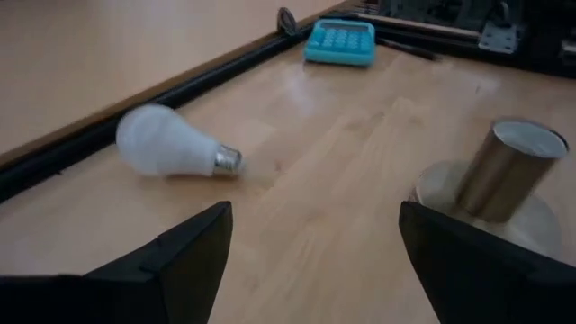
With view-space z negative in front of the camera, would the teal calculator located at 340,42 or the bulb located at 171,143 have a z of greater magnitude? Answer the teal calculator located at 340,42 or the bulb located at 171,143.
the teal calculator
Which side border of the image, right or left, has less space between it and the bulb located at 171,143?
left
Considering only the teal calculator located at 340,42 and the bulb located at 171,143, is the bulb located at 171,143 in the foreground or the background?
the foreground
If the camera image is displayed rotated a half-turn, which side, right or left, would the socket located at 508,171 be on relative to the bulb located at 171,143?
left
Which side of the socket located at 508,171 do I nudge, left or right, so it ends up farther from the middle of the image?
left
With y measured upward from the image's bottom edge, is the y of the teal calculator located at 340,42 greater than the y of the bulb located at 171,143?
yes
